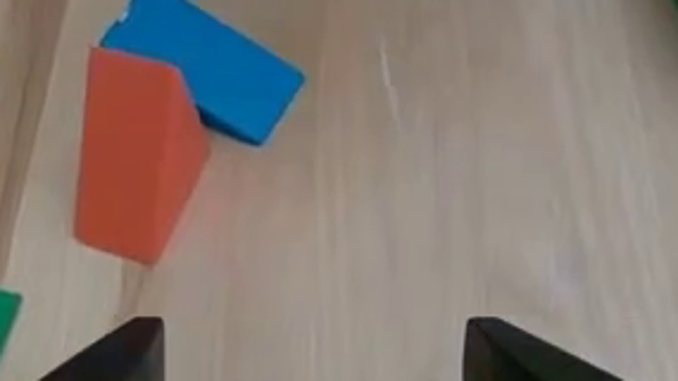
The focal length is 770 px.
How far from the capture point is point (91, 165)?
0.709 ft

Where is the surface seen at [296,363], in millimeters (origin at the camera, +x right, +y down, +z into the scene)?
(-12, 45, 202)

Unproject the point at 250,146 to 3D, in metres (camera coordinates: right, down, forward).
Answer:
(-0.027, -0.013, 0.236)

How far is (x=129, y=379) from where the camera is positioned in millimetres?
82

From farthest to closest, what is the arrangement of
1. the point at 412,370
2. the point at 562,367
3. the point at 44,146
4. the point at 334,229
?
the point at 44,146
the point at 334,229
the point at 412,370
the point at 562,367

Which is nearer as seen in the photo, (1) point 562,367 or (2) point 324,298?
(1) point 562,367

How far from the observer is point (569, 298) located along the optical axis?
20.5cm

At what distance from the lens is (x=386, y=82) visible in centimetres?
24.4

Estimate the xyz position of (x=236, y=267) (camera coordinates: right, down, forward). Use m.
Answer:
(-0.029, 0.022, 0.216)

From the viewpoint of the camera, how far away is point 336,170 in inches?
9.04

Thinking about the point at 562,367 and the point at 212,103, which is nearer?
the point at 562,367

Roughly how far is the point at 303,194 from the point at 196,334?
0.167 feet

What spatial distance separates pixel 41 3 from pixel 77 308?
0.403 ft

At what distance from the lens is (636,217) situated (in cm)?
21.5

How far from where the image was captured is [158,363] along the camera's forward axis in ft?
0.312

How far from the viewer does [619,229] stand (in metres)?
0.214

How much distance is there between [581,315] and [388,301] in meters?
0.048

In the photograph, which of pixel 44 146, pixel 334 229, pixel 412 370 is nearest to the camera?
pixel 412 370

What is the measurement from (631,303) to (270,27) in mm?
138

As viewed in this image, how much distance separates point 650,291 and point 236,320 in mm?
106

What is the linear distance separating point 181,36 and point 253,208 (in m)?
0.057

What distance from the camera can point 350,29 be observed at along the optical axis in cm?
25.5

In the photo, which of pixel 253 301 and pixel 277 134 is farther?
pixel 277 134
